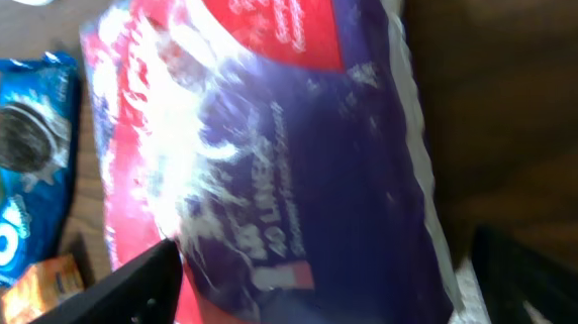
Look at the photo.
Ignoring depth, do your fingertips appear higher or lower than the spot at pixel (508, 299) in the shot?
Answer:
higher
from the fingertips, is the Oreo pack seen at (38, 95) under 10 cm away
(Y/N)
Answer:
N
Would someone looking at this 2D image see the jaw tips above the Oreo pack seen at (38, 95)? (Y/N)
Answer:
N
